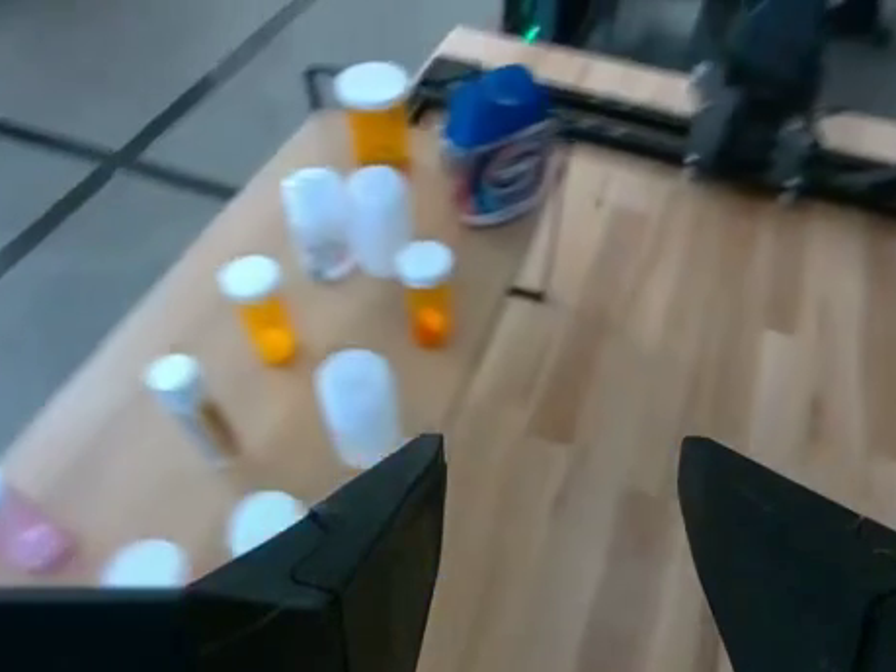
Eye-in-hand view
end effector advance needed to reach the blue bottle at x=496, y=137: 286 millimeters.
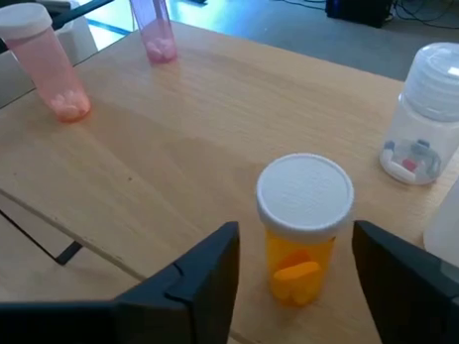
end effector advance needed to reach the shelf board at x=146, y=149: 81 millimeters.
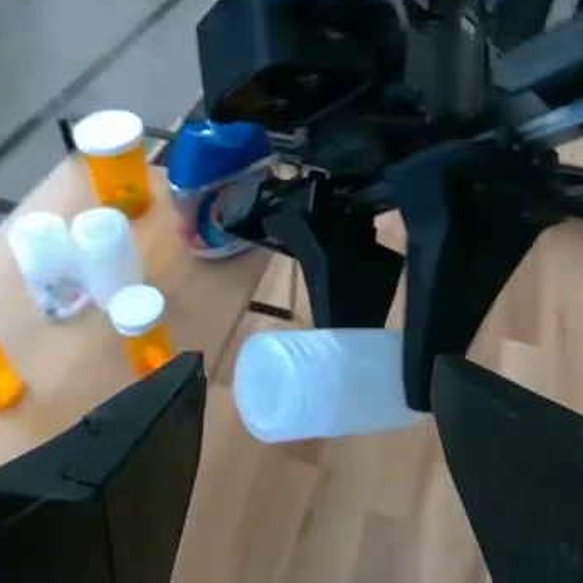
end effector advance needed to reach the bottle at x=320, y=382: 54 millimeters.
